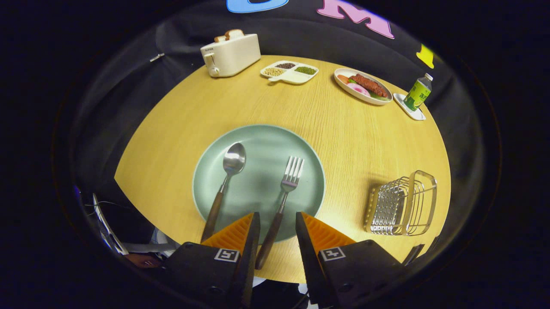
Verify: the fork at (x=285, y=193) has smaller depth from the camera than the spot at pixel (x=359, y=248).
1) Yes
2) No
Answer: 2
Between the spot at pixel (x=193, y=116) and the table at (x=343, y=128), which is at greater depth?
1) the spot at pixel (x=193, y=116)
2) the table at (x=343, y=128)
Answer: 1
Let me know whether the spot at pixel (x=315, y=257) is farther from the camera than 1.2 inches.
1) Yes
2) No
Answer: 1
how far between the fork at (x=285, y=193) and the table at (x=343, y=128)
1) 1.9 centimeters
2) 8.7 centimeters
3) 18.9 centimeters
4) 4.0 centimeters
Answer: 3
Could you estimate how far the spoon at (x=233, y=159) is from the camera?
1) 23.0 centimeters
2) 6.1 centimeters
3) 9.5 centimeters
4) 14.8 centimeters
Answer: 1
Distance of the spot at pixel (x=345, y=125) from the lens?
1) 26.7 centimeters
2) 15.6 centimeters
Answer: 1
